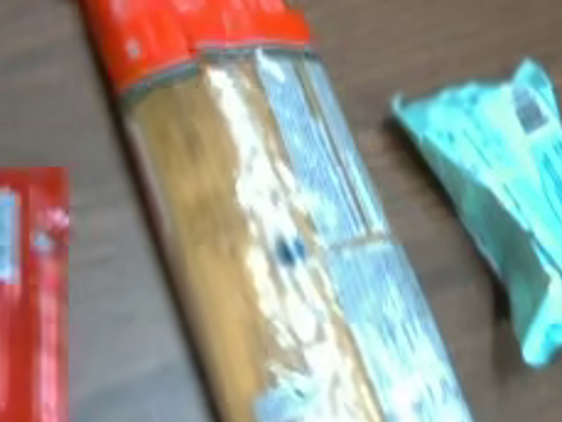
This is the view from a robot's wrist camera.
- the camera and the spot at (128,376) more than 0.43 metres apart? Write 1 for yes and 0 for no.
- 0
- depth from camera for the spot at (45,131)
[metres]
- Measured from the camera, the spot at (45,131) is 0.310 metres away.
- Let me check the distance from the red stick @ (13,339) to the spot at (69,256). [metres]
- The Euclidean distance from the red stick @ (13,339) to the spot at (69,256) measures 0.037 metres.
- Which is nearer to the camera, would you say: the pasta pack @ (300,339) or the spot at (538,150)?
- Between the pasta pack @ (300,339) and the spot at (538,150), the lens is nearest to the pasta pack @ (300,339).
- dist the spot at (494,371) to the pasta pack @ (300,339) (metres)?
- Measured point to point, the spot at (494,371) and the pasta pack @ (300,339) are 0.094 metres apart.
